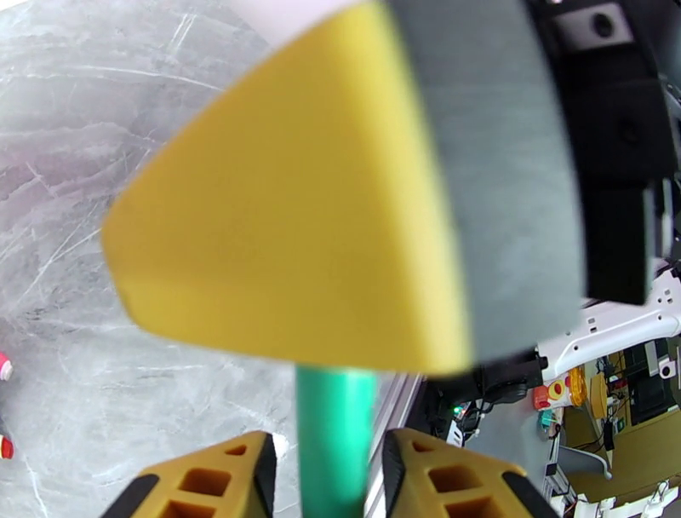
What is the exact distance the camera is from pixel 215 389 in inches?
9.96

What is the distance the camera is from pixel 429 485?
62 mm

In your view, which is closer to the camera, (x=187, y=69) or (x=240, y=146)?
(x=240, y=146)

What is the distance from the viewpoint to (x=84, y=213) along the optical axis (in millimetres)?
229

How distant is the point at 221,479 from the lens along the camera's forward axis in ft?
0.227

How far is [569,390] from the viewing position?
22.18 inches

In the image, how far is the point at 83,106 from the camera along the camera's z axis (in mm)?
250

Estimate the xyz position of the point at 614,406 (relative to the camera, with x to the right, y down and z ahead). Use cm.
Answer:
(167.5, 82.1, 145.1)

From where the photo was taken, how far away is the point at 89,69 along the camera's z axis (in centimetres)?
26.3

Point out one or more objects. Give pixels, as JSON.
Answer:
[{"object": "green pen", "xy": [337, 400]}]

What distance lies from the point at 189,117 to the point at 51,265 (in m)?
0.219

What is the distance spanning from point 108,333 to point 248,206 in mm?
246

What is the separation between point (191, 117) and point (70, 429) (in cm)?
32.2

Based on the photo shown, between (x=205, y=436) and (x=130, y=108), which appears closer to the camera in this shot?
(x=205, y=436)

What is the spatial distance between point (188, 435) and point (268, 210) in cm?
25.3

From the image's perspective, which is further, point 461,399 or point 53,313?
point 461,399

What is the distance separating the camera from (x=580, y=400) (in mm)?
554

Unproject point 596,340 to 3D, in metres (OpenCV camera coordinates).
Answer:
(0.268, 0.073, 0.278)
